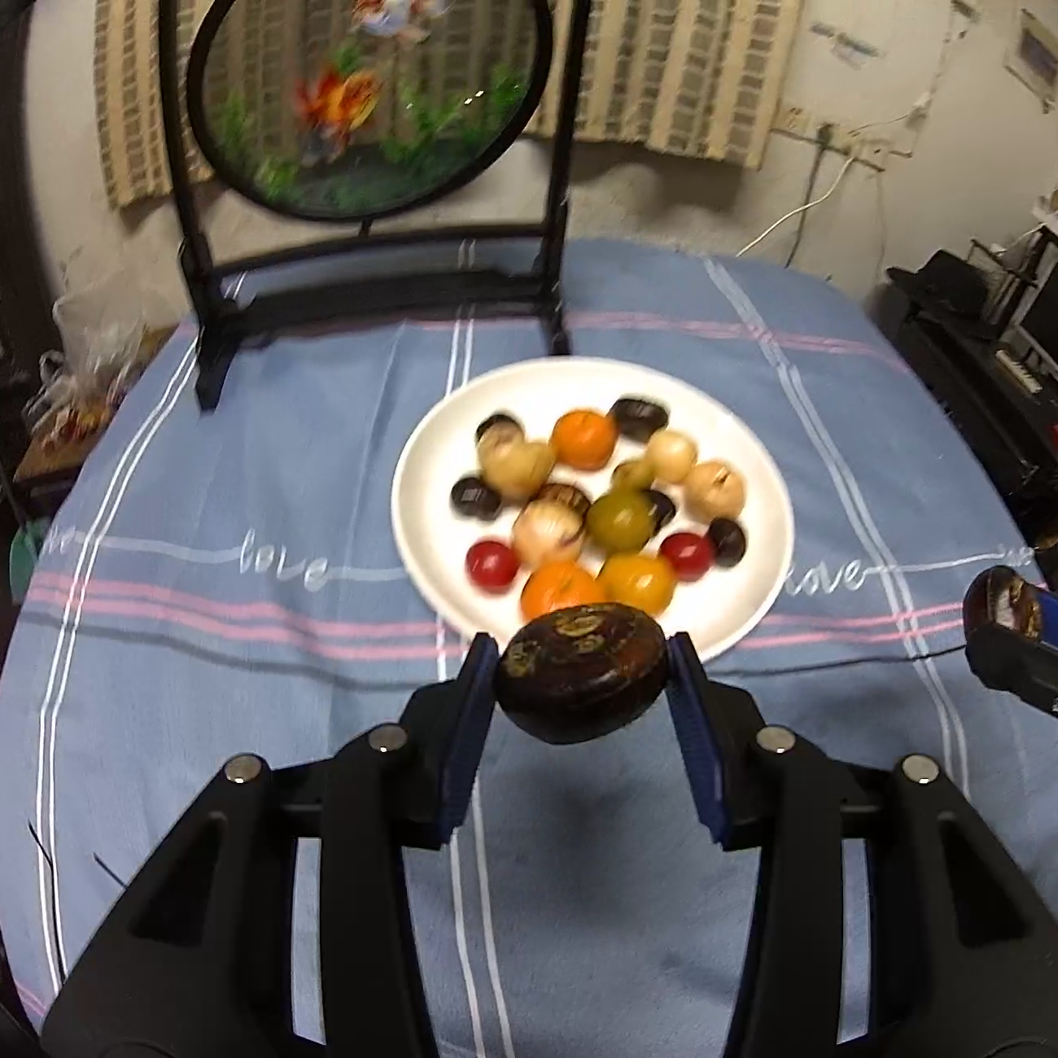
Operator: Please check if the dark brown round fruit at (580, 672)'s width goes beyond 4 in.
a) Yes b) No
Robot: b) No
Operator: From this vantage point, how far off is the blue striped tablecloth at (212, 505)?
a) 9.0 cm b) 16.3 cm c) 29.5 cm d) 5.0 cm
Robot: c) 29.5 cm
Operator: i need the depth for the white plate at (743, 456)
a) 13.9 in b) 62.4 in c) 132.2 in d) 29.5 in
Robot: a) 13.9 in
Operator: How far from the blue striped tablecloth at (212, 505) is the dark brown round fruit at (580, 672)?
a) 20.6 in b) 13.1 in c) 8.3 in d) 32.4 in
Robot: b) 13.1 in
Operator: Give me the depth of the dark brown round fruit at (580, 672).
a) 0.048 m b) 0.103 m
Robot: b) 0.103 m
